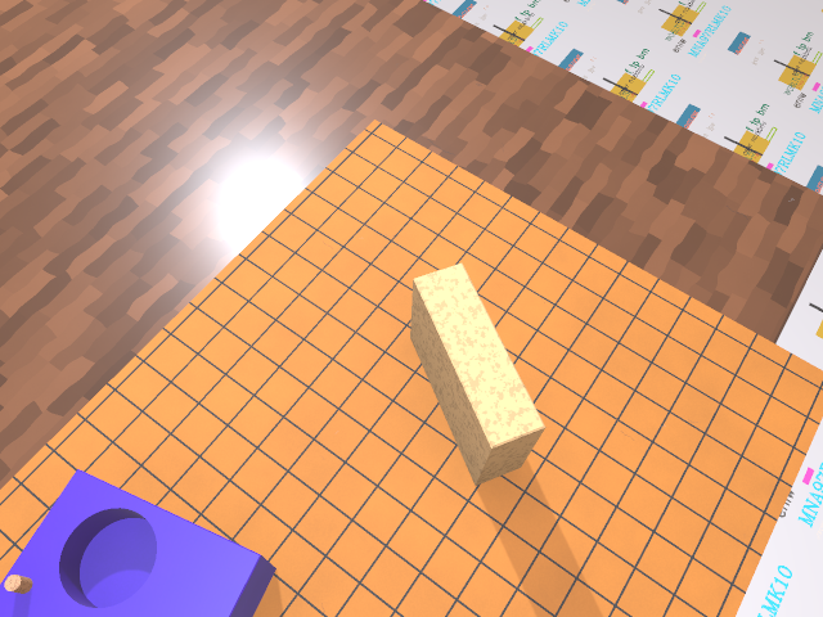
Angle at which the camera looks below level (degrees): 62
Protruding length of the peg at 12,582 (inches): 0.4
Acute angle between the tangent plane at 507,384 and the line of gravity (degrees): 90
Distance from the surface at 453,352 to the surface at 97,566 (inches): 7.1
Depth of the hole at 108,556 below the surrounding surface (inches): 0.8
